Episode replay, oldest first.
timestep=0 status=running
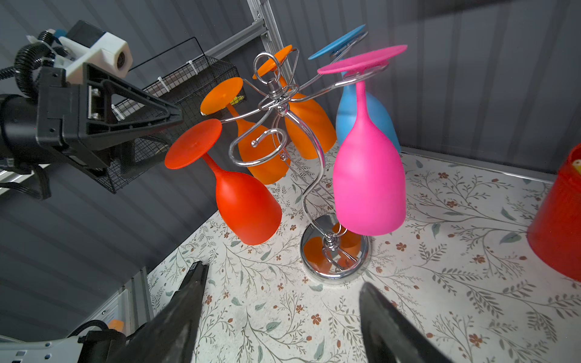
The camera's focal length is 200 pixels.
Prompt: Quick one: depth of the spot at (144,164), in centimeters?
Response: 25.2

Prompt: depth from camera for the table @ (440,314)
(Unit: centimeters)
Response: 30.0

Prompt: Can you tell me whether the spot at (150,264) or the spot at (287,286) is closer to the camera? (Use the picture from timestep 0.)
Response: spot at (287,286)

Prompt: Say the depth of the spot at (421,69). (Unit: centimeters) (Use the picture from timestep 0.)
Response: 43.6

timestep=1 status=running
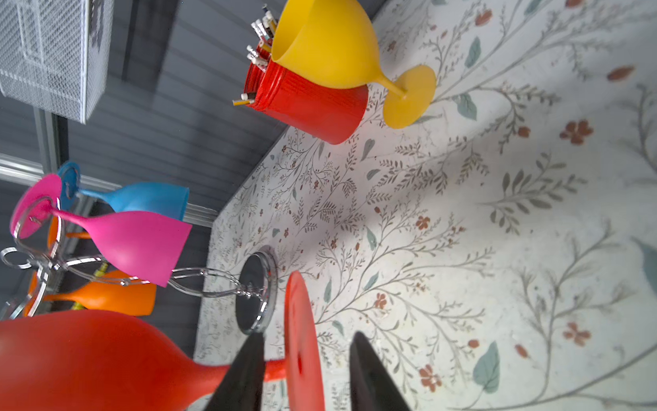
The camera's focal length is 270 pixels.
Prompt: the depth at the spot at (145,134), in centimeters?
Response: 63.3

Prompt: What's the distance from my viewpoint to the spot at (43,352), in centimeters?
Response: 10.1

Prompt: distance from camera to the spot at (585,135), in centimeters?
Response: 19.6

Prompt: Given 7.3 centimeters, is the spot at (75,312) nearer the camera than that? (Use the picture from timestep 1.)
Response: No

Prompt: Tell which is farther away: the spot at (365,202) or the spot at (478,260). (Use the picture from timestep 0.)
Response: spot at (478,260)

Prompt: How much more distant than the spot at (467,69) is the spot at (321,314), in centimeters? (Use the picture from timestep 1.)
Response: 9.0

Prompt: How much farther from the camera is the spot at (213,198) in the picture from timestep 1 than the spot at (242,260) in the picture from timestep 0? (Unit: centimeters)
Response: 39.5

